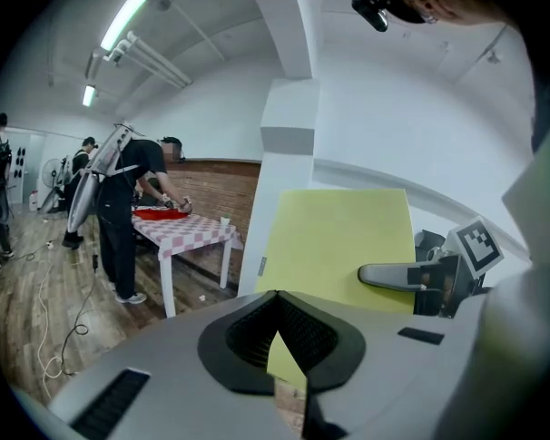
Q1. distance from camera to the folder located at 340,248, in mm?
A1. 195

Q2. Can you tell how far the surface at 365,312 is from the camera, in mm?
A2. 65

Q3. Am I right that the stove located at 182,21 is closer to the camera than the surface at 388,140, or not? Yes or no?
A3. not in this picture

